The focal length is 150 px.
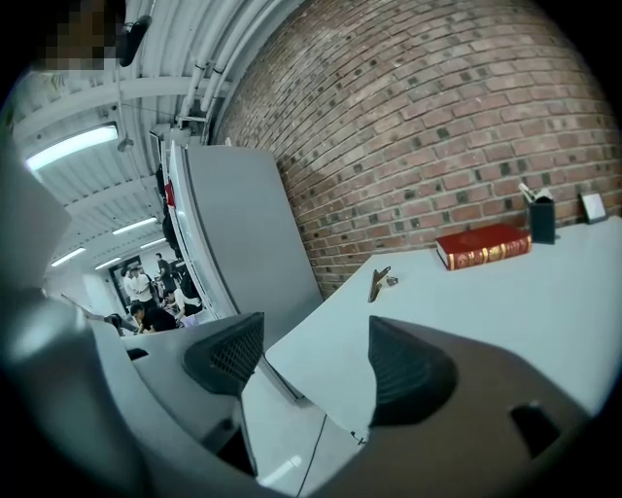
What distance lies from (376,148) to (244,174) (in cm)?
61.6

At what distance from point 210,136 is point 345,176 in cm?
212.1

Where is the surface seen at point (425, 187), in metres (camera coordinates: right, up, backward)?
(0.420, 0.216, -0.439)

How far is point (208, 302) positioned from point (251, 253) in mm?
623

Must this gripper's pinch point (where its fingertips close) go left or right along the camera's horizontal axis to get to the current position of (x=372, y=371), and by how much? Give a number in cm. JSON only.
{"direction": "right", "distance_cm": 10.1}

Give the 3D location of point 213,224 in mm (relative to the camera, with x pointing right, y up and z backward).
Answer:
(-393, 87, -525)

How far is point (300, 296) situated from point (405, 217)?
0.65m

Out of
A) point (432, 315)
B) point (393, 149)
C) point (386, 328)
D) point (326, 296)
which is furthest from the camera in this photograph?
point (326, 296)

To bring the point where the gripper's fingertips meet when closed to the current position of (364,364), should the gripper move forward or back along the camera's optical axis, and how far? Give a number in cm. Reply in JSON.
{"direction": "forward", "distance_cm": 8.3}

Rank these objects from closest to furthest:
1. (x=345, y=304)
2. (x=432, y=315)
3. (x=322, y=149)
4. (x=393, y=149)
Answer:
1. (x=432, y=315)
2. (x=345, y=304)
3. (x=393, y=149)
4. (x=322, y=149)

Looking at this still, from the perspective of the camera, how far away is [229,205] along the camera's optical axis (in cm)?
58.5

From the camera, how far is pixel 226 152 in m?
0.59

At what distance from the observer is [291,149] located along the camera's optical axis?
0.79 meters

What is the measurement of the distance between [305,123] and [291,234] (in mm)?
631

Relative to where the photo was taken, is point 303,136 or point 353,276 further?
point 303,136

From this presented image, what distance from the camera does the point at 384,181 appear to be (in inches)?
20.99

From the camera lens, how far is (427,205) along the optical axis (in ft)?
1.49

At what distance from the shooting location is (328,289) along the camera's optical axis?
0.96m

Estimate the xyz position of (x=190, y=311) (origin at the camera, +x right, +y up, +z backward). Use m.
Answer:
(-2.623, -1.432, -2.493)

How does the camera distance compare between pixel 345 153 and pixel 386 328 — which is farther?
pixel 345 153

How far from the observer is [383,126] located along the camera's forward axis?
17.67 inches

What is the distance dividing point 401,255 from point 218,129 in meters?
2.31

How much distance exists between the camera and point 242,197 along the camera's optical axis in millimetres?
635

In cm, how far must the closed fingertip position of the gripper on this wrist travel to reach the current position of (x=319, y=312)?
30.7

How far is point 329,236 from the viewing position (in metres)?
0.82

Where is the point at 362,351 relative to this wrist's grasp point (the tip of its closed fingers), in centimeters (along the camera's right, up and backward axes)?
(9.6, -13.2, -11.0)
